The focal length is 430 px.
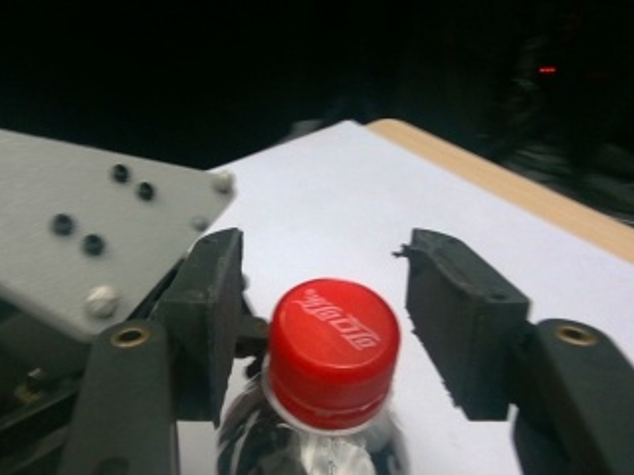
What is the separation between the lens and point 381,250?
43.5cm

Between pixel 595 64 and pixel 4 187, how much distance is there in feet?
6.15

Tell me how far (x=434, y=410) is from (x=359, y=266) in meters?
0.15

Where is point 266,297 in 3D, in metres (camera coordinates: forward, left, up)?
(0.379, 0.045, -0.053)

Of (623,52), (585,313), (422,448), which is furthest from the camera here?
(623,52)

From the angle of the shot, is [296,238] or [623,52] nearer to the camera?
[296,238]

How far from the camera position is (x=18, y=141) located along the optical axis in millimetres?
87

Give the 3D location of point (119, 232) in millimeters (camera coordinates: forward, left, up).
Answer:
(93, 44, 1)

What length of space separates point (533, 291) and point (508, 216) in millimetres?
115

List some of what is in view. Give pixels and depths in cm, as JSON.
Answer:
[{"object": "red cap", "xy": [331, 351], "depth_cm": 7.9}]

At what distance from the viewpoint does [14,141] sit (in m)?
0.09

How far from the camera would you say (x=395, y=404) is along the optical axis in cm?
30.5

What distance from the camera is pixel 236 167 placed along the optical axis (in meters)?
0.55

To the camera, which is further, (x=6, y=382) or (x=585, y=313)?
(x=585, y=313)

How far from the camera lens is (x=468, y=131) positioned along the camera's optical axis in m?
1.67

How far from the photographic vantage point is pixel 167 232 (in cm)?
10.1

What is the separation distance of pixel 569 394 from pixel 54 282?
8.6 centimetres

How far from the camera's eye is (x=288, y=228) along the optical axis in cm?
45.6
